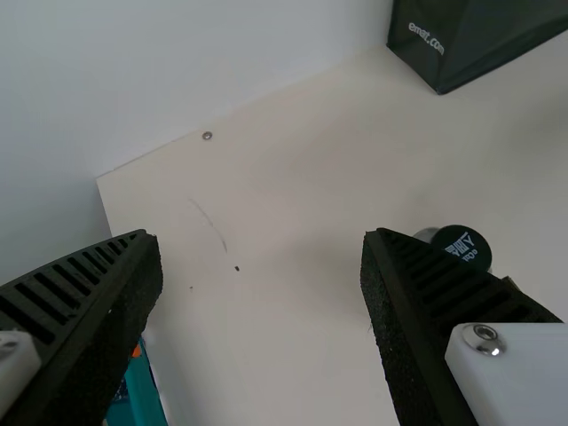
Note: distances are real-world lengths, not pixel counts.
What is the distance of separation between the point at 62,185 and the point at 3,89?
15.6 cm

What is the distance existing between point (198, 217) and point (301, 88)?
0.812 feet

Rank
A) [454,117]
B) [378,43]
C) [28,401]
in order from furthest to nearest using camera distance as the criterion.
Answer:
[378,43] > [454,117] > [28,401]

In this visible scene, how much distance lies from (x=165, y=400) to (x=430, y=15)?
0.553 meters

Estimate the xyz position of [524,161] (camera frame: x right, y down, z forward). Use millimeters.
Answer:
(298, -57, 426)

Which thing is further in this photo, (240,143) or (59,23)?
(240,143)

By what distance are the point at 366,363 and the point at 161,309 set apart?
234 mm

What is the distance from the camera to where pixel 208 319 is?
388 mm

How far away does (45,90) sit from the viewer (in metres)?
0.369

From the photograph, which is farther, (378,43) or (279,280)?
(378,43)

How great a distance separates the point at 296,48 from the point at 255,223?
249mm

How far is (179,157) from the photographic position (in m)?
0.492

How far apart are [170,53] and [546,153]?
0.473 m

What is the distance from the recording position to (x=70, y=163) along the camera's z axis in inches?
17.87

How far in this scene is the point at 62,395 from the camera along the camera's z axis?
0.208 ft

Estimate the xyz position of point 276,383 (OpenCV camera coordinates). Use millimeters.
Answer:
(-8, 180, 351)

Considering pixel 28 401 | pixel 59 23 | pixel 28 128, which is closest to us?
pixel 28 401

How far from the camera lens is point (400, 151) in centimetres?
45.3

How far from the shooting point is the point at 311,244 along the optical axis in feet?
1.353

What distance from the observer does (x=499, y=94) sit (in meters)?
0.474

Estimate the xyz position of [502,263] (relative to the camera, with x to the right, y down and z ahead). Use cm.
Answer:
(23.9, 6.1, 37.6)

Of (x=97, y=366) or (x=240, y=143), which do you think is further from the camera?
(x=240, y=143)

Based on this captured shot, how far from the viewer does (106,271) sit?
0.096 m
